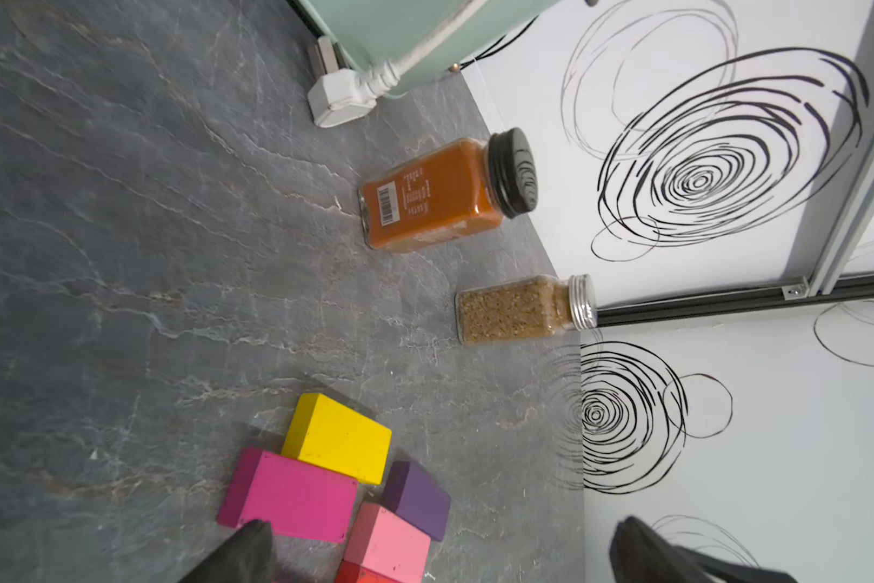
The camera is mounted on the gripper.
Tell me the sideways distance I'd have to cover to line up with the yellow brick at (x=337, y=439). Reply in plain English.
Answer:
About 0.052 m to the left.
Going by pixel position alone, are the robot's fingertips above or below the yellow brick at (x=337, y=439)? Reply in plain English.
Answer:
In the photo, the robot's fingertips are below the yellow brick at (x=337, y=439).
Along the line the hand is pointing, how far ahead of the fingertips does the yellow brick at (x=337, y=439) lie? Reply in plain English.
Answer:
Close to 0.079 m.
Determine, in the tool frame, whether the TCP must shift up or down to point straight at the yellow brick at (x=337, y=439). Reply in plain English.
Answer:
Move the gripper down.
